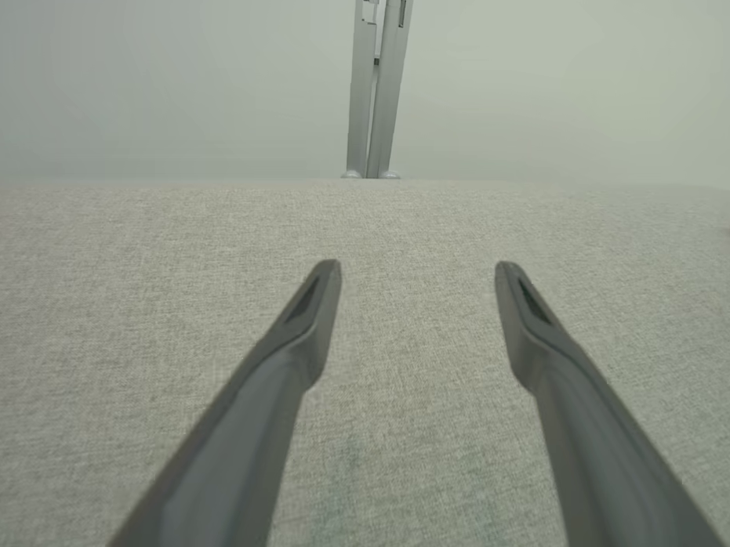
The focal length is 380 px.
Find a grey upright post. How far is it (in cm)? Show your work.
Pixel: (385, 79)
Edges: (351, 77), (401, 81)
Size in the image = √((401 − 351)² + (81 − 77)²) = 50 px
Actual size ≈ 7.7 cm
Depth = focal length × actual size / size in the image = 380 × 7.7 / 50 = 58.5 cm
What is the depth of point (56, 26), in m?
0.438
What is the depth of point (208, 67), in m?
0.511
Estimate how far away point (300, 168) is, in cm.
62.9
